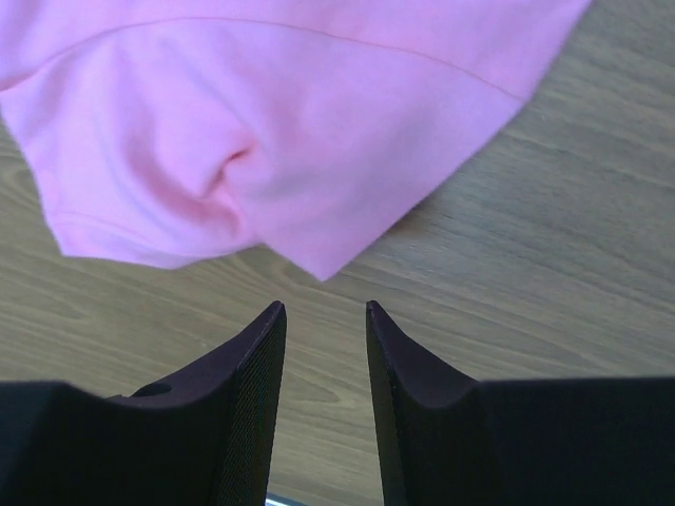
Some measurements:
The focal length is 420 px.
Q1. Can you tell how far pixel (123, 311) is from the camera?
Options: 74 millimetres | 43 millimetres | 225 millimetres | 129 millimetres
A1. 225 millimetres

Q2. the camera and pixel (158, 216) more than 230 millimetres apart?
Options: No | Yes
A2. No

Q3. What's the range from the camera to pixel (520, 373)?
Options: 108 millimetres | 209 millimetres | 404 millimetres
A3. 209 millimetres

Q4. How much farther than pixel (122, 55) is pixel (23, 187) from the camera?
Options: 40 millimetres | 88 millimetres
A4. 40 millimetres

Q5. Ranking pixel (122, 355) and pixel (295, 41) by distance from the camera, which comes out farther?
Options: pixel (295, 41) | pixel (122, 355)
A5. pixel (122, 355)

